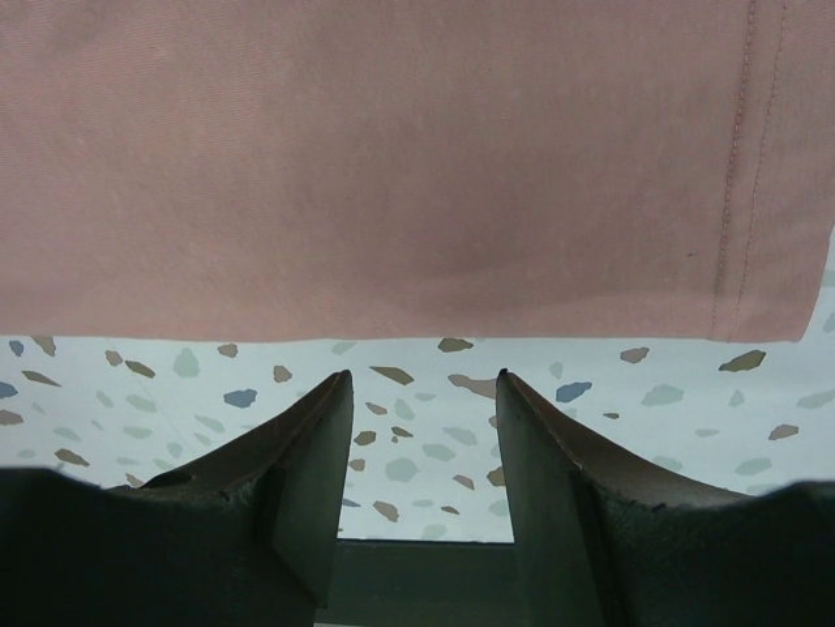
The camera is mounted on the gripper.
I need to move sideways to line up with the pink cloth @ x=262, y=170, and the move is 5.1 cm to the left.
